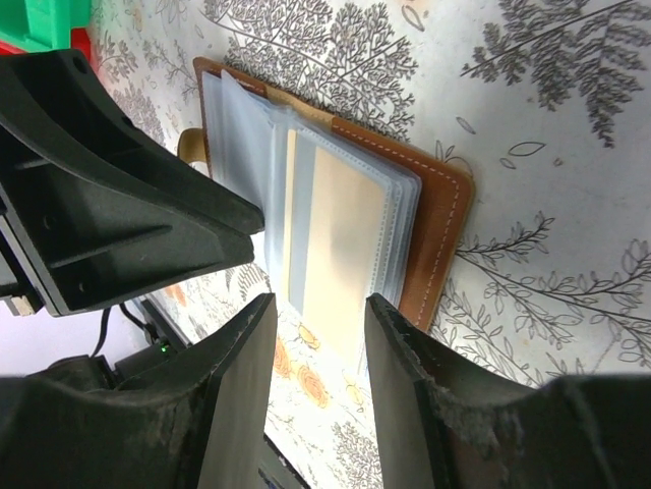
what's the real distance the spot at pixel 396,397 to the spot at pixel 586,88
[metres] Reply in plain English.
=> The actual distance between the spot at pixel 396,397 and the spot at pixel 586,88 is close to 0.077 metres.
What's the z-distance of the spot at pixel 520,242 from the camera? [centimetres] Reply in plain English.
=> From where the picture was taken, the spot at pixel 520,242 is about 11.9 centimetres away.
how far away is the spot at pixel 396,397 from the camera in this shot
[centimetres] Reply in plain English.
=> In camera coordinates, the spot at pixel 396,397 has a depth of 8.5 centimetres.
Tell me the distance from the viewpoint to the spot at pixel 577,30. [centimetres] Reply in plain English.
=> The spot at pixel 577,30 appears at a camera distance of 9.2 centimetres.
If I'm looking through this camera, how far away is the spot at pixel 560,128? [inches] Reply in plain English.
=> The distance between the lens and the spot at pixel 560,128 is 4.0 inches.
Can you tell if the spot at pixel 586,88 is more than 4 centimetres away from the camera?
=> Yes
